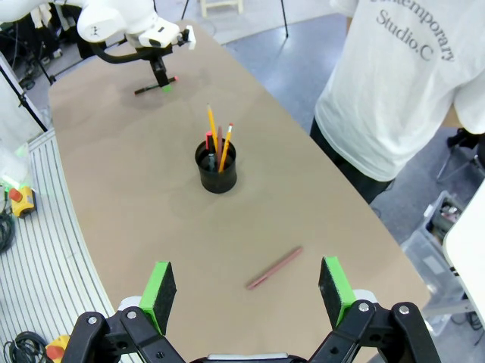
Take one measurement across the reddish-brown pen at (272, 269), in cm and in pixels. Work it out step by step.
Real span ~ 13.9 cm
Opposite edges: (247, 289), (301, 247)
Span in pixels = sqrt((301 - 247)**2 + (289 - 247)**2) = 68 px
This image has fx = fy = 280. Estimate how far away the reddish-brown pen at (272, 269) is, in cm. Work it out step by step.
Depth = focal length * real span / span in pixels = 280 * 13.9 / 68 = 57.2 cm
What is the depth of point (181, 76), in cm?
76.9
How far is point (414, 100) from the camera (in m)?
0.493
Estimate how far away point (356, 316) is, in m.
0.088
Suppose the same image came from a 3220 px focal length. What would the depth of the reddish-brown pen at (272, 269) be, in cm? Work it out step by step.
Depth = focal length * real span / span in pixels = 3220 * 13.9 / 68 = 658.2 cm
